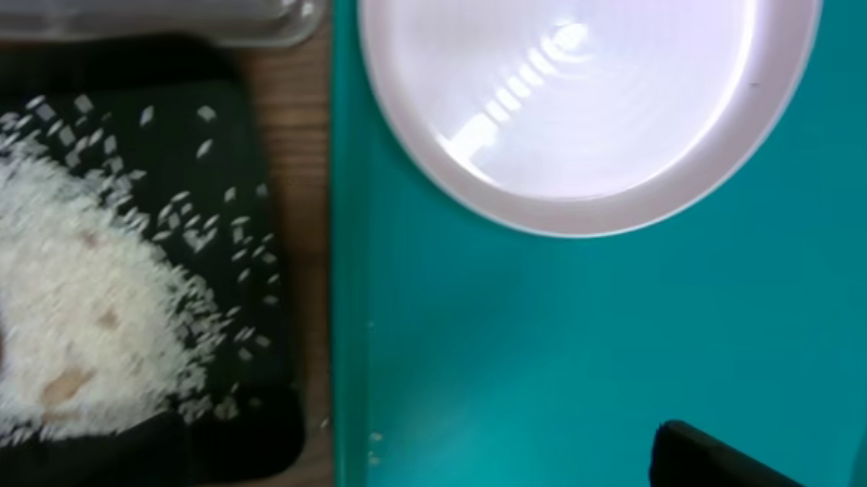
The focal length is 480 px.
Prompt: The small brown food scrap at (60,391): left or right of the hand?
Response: Left.

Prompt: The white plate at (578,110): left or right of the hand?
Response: Right.

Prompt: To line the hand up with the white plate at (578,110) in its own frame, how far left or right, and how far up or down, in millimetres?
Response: 71 millimetres right; 40 millimetres up.

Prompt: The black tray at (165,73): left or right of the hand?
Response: Left.

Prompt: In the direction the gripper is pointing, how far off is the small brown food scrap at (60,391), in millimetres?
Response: 116 millimetres.

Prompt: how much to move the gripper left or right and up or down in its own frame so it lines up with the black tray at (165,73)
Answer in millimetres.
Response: 109 millimetres left; 57 millimetres up.

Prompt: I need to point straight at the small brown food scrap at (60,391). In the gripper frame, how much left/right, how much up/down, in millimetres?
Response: 181 millimetres left; 88 millimetres down.

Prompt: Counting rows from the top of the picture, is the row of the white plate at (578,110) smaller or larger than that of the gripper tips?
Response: Smaller.

